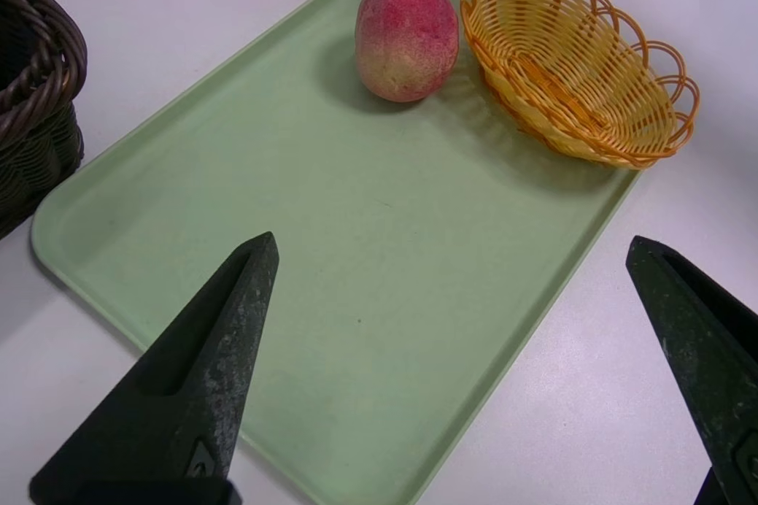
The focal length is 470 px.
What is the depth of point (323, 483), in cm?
25.2
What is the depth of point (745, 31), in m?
0.430
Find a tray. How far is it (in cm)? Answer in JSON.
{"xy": [360, 291], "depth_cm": 28.9}
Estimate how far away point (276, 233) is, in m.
0.292
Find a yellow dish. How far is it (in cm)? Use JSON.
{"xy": [580, 80], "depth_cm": 35.3}
